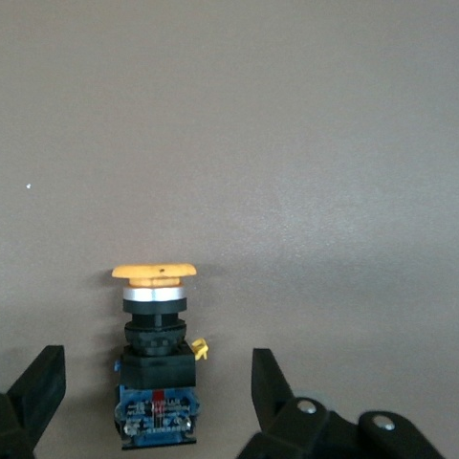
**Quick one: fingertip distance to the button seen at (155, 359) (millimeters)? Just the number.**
10

